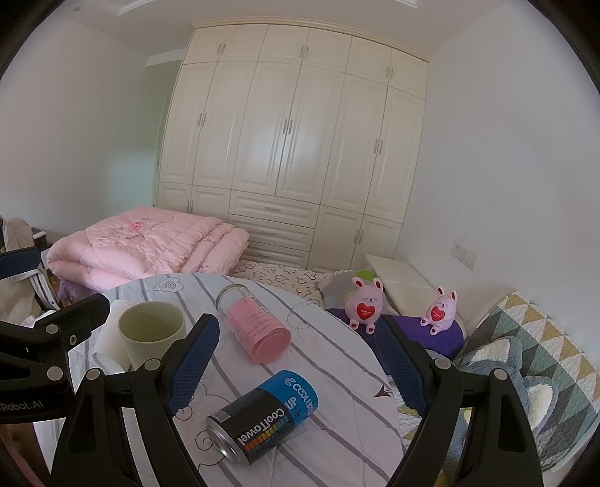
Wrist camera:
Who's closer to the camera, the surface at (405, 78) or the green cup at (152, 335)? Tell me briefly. Should be the green cup at (152, 335).
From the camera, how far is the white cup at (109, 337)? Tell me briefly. Roughly 21 centimetres.
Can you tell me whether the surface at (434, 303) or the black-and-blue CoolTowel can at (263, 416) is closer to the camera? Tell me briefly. The black-and-blue CoolTowel can at (263, 416) is in front.
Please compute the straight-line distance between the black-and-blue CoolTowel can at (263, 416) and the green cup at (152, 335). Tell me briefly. Looks like 16 centimetres.
